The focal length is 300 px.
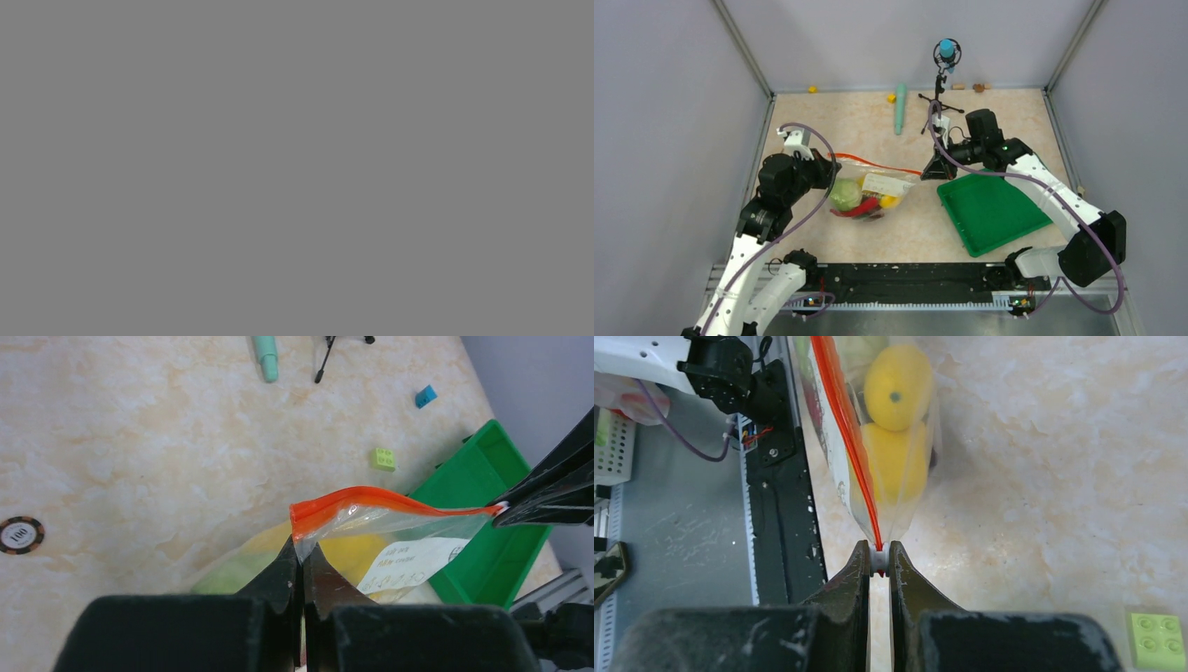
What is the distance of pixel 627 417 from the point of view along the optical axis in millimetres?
634

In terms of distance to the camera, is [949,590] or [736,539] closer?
[949,590]

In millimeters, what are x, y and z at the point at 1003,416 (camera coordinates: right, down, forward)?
(134, -108, 362)

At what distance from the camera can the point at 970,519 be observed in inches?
13.82

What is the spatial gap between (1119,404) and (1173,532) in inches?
5.45

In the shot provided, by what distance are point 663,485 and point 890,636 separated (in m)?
0.550

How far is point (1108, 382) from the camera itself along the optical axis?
32.4cm

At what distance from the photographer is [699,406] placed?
24.09 inches

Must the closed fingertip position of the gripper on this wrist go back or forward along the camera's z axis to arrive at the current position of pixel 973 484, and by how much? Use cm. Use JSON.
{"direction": "forward", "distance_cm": 20.9}

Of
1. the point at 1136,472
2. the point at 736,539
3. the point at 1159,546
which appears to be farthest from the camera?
the point at 736,539

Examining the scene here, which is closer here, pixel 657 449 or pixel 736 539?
pixel 736 539

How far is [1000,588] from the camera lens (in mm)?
322

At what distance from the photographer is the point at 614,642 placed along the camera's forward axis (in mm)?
554

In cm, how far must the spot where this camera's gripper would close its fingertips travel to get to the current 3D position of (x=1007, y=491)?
23.8

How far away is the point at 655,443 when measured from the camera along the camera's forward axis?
0.645 metres

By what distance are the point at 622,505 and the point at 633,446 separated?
0.425ft

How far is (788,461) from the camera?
18.88 inches

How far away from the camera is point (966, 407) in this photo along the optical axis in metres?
0.383

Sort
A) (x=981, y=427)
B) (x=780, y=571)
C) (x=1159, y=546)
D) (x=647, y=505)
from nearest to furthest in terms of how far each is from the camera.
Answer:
1. (x=1159, y=546)
2. (x=981, y=427)
3. (x=780, y=571)
4. (x=647, y=505)

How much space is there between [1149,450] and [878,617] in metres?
0.330

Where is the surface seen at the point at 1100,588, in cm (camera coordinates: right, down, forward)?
(20.0, 7.8, 28.7)

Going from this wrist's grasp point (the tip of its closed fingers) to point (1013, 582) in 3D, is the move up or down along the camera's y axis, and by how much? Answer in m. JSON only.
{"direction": "down", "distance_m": 0.061}

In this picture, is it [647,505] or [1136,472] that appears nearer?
[1136,472]

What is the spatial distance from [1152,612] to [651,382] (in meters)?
0.886

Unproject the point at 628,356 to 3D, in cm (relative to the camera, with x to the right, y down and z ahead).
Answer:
(-31.5, -18.0, 36.0)

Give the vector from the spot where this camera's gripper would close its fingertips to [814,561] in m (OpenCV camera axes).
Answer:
(-0.104, 0.056, 0.273)

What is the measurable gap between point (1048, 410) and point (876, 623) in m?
0.320
